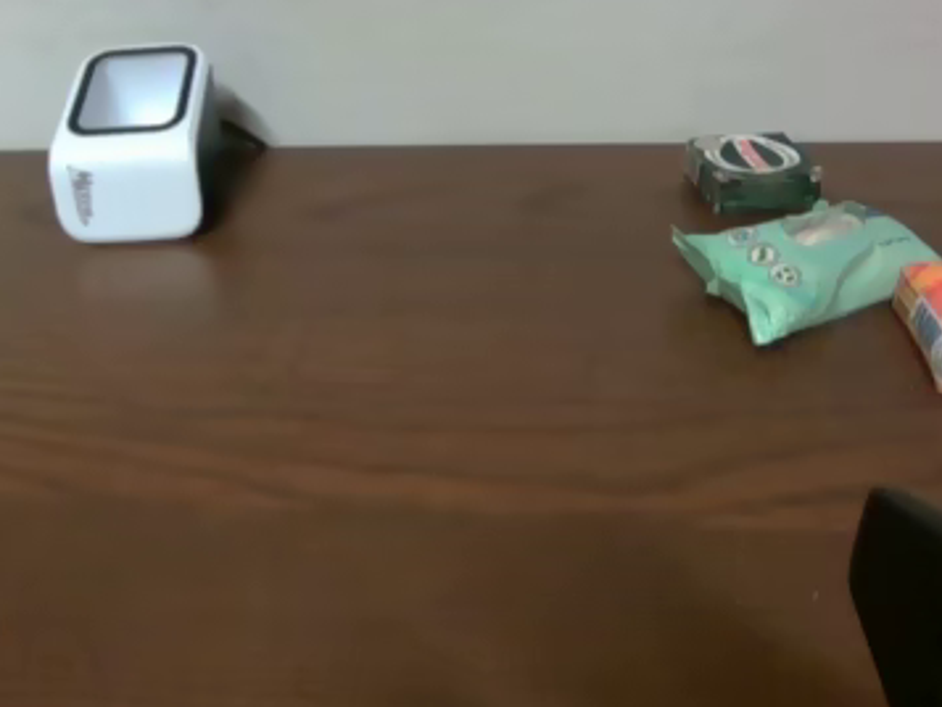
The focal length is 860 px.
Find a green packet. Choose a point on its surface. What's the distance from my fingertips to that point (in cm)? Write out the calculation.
Where the fingertips would meet: pixel (394, 587), depth ≈ 9.5 cm
Green packet: pixel (800, 267), depth ≈ 39.4 cm
Ahead = object depth - fingertip depth = 39.4 - 9.5 = 29.9 cm
Right of the fingertips ≈ 18.7 cm
Down from the fingertips ≈ -3.7 cm
Total distance = √(ahead² + right² + down²) = √(29.9² + 18.7² + (-3.7)²) = 35.5 cm
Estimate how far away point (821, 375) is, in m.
0.377
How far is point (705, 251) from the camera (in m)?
0.416
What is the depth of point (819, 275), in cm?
39.3
